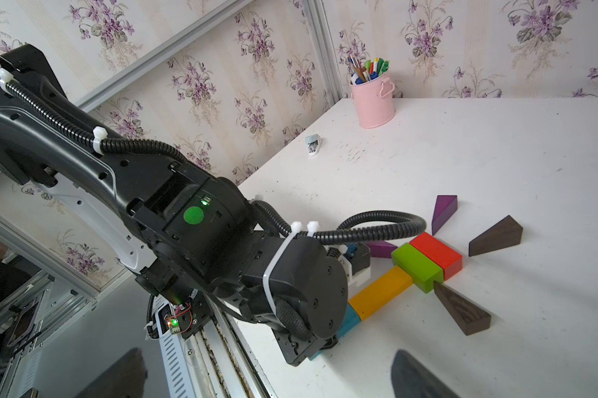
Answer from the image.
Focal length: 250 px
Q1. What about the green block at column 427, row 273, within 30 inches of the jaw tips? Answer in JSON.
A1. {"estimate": true}

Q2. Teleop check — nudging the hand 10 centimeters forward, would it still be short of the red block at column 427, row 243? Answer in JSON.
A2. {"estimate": true}

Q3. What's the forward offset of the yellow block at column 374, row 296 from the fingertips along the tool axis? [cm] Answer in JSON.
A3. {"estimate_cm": 21.5}

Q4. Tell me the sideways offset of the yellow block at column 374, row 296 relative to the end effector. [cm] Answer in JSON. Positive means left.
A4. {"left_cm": -15.9}

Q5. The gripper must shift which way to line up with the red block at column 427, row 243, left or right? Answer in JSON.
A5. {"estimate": "right"}

